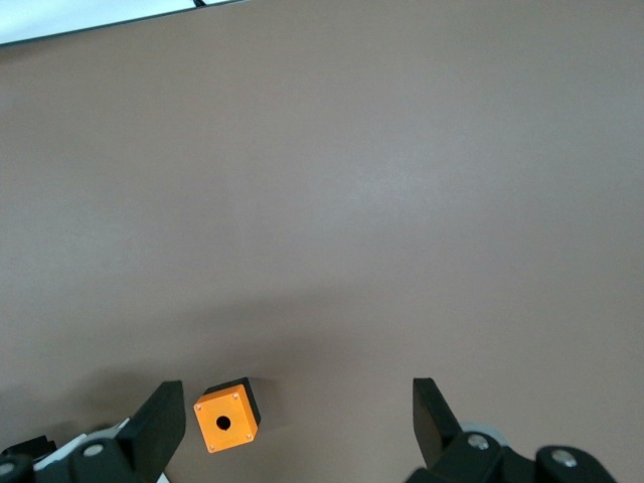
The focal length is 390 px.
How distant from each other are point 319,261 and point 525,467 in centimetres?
52.8

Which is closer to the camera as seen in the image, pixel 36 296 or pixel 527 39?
pixel 527 39

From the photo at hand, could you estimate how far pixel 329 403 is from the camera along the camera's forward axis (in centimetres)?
63.3

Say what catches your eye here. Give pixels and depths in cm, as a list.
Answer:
- orange box (226,417): 57.2 cm

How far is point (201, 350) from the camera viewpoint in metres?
0.636

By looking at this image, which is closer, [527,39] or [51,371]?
[527,39]

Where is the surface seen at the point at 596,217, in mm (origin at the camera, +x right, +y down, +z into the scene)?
(428, -40, 607)

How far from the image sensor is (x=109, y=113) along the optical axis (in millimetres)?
626

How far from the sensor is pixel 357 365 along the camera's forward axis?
24.79 inches

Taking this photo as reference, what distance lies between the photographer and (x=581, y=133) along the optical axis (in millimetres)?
604

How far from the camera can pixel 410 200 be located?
61.7 cm

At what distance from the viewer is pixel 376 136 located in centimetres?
61.4

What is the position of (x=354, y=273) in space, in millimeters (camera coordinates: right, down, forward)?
(48, 48, 624)

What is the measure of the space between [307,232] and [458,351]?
0.308m

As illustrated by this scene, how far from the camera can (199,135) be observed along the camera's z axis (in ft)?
2.043

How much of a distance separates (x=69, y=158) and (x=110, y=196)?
3.60 inches

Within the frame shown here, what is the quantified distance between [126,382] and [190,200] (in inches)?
12.65
